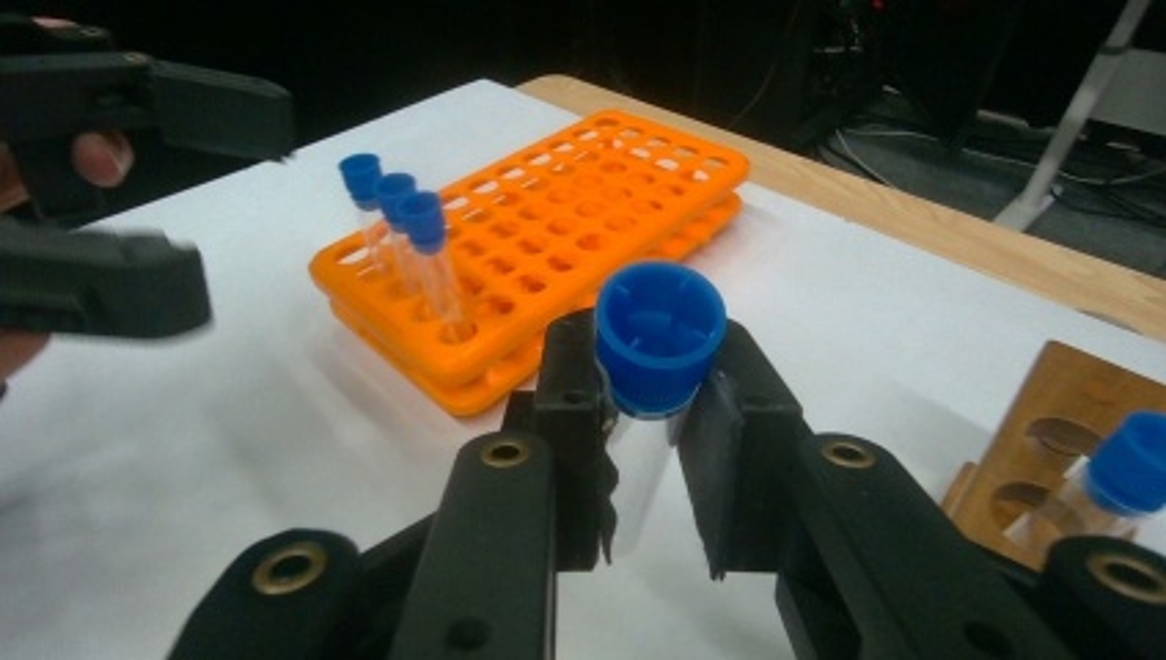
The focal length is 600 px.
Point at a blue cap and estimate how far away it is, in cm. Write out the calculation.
Location: (661, 306)
Edge pixels: (660, 262), (660, 416)
Span in pixels = 416 - 262 = 154 px
True span ≈ 2.2 cm
Depth = focal length * true span / span in pixels = 600 * 2.2 / 154 = 8.6 cm
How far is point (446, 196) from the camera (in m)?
0.351
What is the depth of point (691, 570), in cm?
23.1
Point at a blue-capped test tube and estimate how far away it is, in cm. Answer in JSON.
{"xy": [419, 207], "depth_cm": 22.1}
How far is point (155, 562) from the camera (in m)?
0.241
